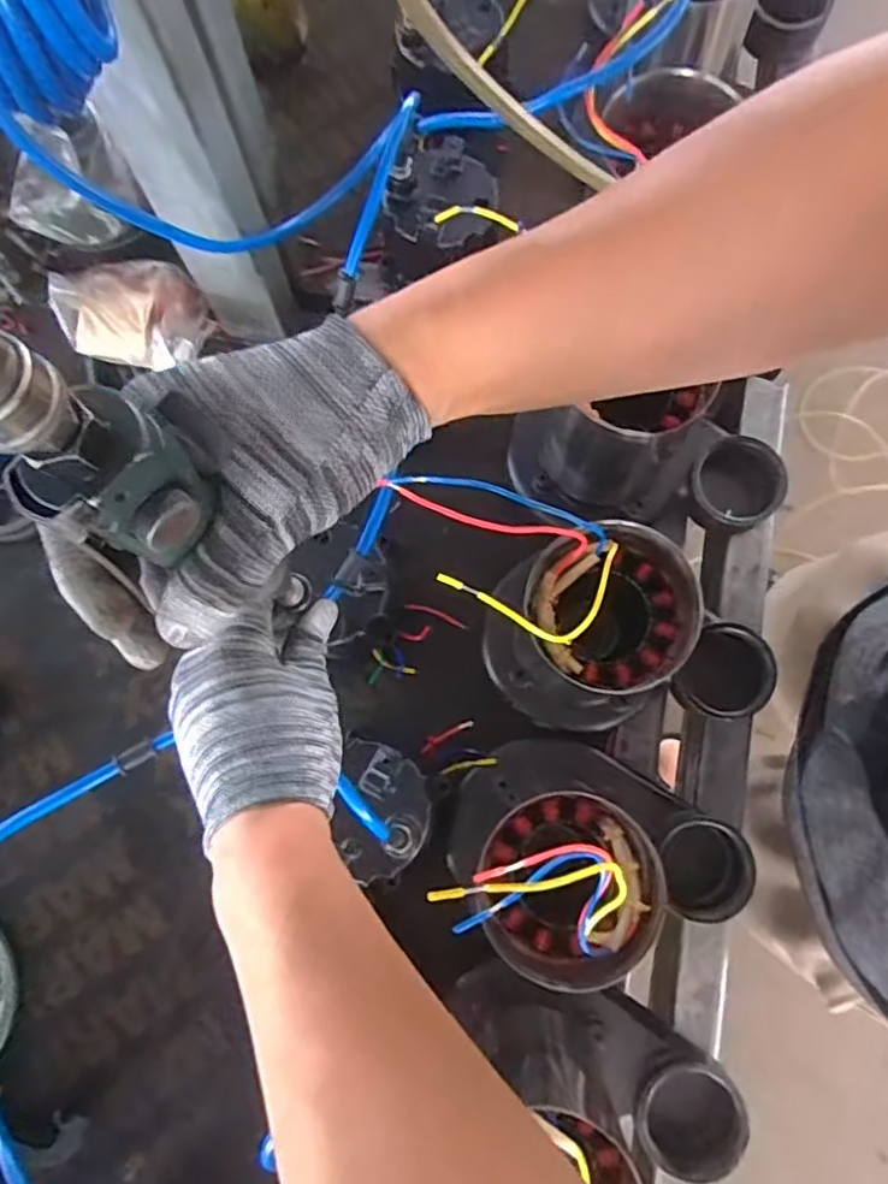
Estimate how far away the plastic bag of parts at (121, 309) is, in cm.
55.3
